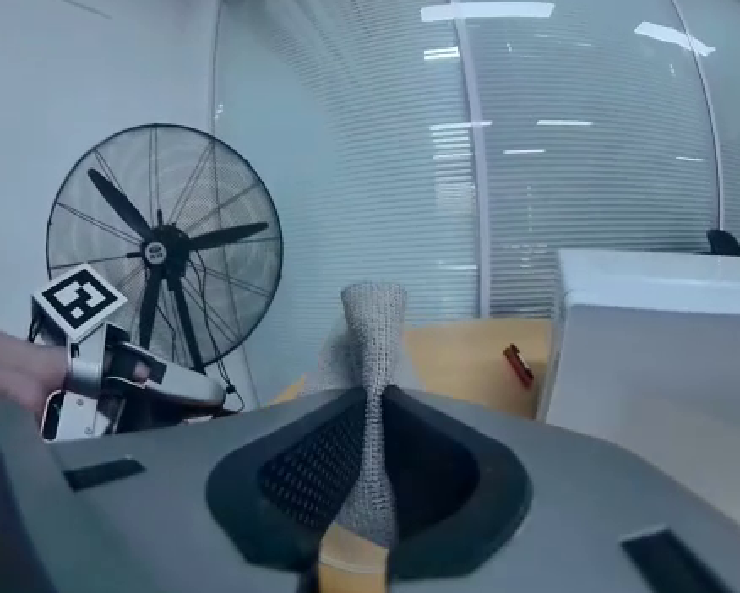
Query: Need to know if the surface at x=517, y=142 is further from the camera than the grey knitted cloth at x=374, y=328. (yes/no)
Result: yes
Query: depth from camera for the surface at x=377, y=184
Use a full sentence.
Result: The surface at x=377, y=184 is at a depth of 32.2 inches.
Query: Tell me the distance between the surface at x=603, y=304 and the grey knitted cloth at x=374, y=328. Use a full sentence.
Result: Between the surface at x=603, y=304 and the grey knitted cloth at x=374, y=328, the distance is 6.3 inches.
Query: Identify whichever of the surface at x=267, y=282 and the surface at x=264, y=321 lies farther from the camera. Use a full sentence.
Result: Of the surface at x=267, y=282 and the surface at x=264, y=321, the more distant from the viewpoint is the surface at x=264, y=321.
Query: Quick one: depth of the surface at x=310, y=39? Use a full sentence.
Result: Judging by eye, the surface at x=310, y=39 is 27.4 inches from the camera.
Query: Along the viewing direction, how far away is the surface at x=603, y=304? Use a full sentence.
Result: The surface at x=603, y=304 is at a depth of 5.5 inches.
